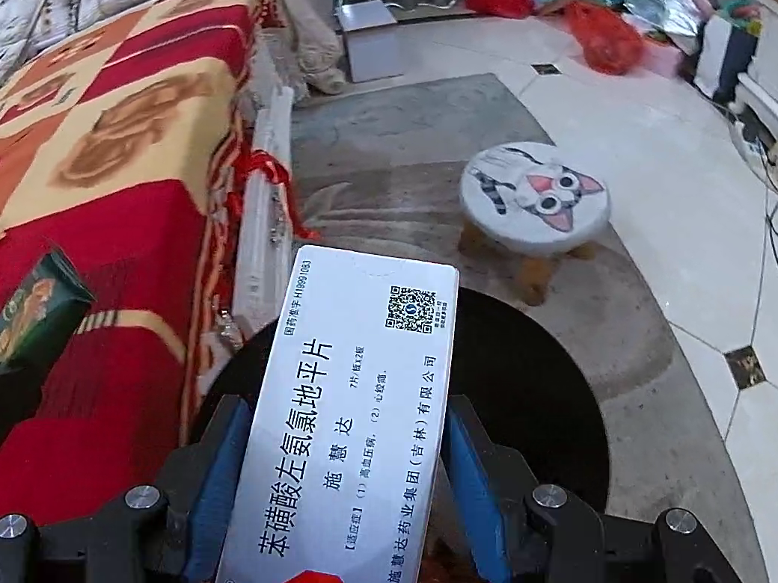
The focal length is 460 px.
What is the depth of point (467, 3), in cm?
171.5
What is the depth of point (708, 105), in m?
1.070
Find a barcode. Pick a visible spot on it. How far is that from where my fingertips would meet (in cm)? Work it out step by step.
Where the fingertips would meet: at (339, 419), depth ≈ 12.9 cm
Barcode: at (413, 308), depth ≈ 11.9 cm
Forward = object depth − fingertip depth = 11.9 − 12.9 = -1.0 cm
Right of the fingertips ≈ 1.9 cm
Down from the fingertips ≈ -3.2 cm
Distance = √(forward² + right² + down²) = √((-1.0)² + 1.9² + (-3.2)²) = 3.9 cm
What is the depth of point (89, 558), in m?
0.059
